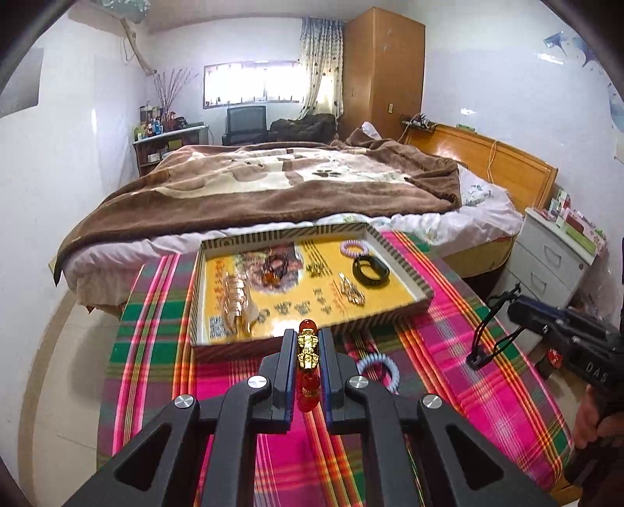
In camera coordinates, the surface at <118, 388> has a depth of 0.196 metres.
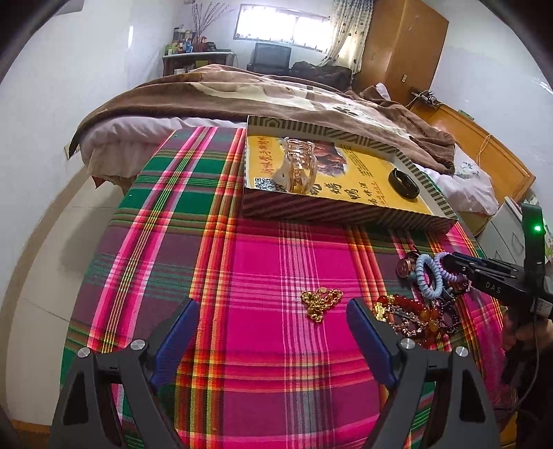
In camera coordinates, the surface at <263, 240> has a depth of 0.192 metres.
